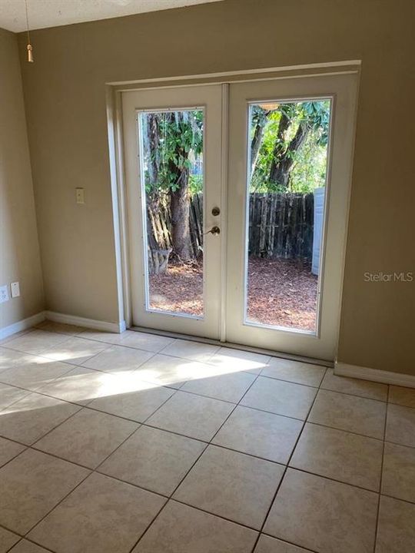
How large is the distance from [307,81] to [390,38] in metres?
0.50

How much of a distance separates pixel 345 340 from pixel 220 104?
5.78 ft

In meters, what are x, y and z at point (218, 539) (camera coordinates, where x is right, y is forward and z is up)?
(0.04, 1.56, -0.98)

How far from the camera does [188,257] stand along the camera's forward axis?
320 cm

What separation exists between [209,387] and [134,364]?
60 cm

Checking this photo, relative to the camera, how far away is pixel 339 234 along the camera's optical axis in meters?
2.68

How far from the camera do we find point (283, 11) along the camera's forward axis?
2.41 meters

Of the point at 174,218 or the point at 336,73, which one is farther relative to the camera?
the point at 174,218

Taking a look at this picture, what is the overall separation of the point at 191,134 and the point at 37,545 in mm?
2494

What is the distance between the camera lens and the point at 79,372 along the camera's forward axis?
9.07 ft

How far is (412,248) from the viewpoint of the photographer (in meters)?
2.41

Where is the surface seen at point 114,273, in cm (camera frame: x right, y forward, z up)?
(-75, 334, 2)

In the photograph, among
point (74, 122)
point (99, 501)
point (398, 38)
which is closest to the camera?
point (99, 501)

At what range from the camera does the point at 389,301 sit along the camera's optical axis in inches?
99.4

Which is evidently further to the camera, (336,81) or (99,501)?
(336,81)

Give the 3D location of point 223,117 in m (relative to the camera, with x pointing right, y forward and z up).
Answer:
(0.11, 2.81, 1.07)

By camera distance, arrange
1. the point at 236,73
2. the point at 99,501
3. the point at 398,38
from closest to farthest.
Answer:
the point at 99,501 → the point at 398,38 → the point at 236,73

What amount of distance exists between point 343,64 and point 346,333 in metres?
1.61

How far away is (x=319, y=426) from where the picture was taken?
2209 millimetres

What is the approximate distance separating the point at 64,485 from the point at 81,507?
0.52 ft

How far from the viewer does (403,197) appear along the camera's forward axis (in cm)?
236

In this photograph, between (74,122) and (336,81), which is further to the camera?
(74,122)

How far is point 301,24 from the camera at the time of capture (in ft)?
7.84
